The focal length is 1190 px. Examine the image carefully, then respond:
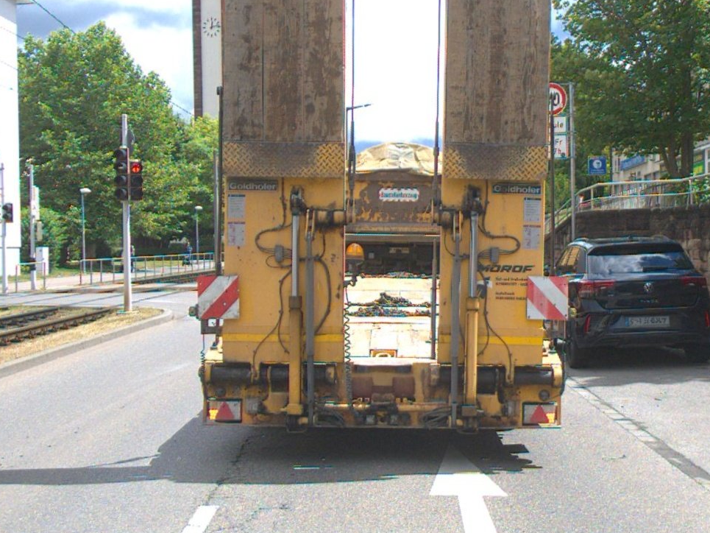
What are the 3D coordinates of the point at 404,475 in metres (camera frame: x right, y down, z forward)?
(0.33, 1.33, 7.95)

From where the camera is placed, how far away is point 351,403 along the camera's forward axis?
8.31 m

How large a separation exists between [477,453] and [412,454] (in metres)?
0.49

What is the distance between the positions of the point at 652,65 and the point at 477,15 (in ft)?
60.8

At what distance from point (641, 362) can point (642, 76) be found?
38.2 ft

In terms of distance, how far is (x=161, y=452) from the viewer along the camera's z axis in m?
8.82

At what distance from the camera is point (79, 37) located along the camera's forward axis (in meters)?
66.5

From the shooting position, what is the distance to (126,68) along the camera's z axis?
65.7 m

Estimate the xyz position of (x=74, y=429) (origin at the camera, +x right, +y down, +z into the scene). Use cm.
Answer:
(-232, 129, 1001)

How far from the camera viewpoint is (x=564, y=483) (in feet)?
25.3

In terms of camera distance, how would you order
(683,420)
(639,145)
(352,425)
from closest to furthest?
(352,425), (683,420), (639,145)

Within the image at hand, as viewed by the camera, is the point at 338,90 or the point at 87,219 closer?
the point at 338,90

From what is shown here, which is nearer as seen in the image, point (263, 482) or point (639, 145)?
point (263, 482)

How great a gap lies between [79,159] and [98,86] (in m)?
3.98

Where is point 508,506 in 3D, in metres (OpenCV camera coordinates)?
(1.01, 1.49, 7.77)

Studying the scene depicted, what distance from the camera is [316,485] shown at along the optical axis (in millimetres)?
7724

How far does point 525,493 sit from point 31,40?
63.6 meters

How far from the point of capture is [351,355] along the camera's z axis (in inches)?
328

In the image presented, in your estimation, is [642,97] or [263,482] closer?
[263,482]

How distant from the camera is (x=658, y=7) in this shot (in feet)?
75.8

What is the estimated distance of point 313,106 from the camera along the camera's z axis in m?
8.06

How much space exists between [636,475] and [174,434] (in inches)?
149

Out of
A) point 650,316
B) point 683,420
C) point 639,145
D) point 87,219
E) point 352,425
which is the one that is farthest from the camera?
point 87,219
